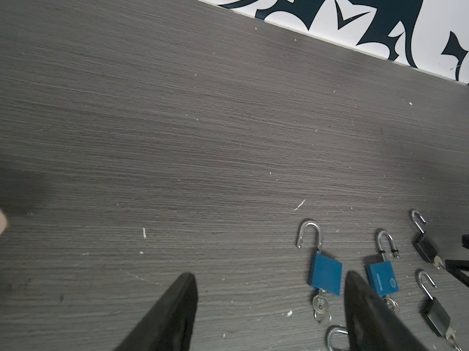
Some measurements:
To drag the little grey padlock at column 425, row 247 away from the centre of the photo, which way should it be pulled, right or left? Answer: Right
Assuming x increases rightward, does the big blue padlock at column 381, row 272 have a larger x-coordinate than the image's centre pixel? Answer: Yes
